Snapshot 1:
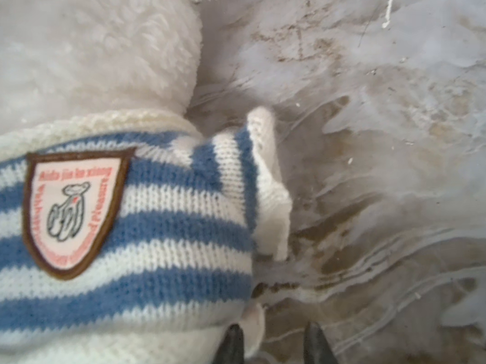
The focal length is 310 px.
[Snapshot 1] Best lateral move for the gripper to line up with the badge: left.
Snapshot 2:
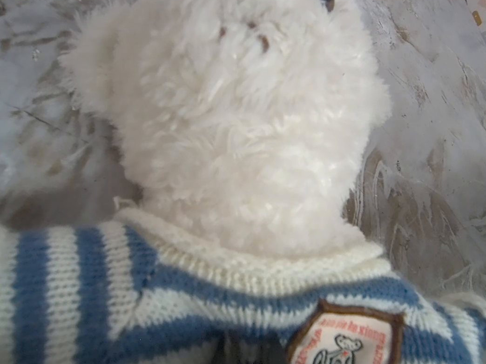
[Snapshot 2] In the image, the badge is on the right.
